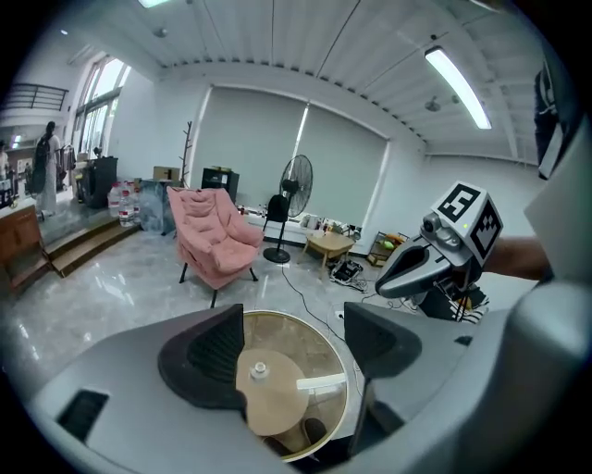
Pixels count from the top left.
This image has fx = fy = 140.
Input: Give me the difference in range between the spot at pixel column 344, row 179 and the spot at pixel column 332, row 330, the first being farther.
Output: 4.5 feet
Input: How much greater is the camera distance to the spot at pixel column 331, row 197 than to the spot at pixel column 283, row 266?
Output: 2.1 feet
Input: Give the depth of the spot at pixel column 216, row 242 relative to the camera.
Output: 4.1 feet
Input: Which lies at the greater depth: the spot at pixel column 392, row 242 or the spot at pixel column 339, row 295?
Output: the spot at pixel column 392, row 242
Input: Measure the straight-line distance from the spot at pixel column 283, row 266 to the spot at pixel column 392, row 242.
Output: 7.7 feet
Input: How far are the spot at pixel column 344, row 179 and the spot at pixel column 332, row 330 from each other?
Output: 8.1 feet
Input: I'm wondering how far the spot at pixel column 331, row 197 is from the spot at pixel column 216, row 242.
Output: 7.0 feet
